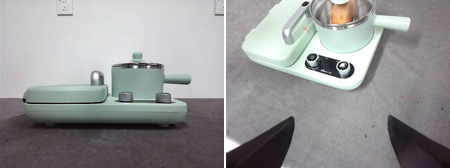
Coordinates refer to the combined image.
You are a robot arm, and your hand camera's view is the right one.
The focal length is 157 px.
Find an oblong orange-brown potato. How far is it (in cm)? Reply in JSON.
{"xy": [342, 14], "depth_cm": 38.0}
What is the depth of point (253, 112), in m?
0.429
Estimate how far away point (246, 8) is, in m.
0.706
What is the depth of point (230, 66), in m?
0.531
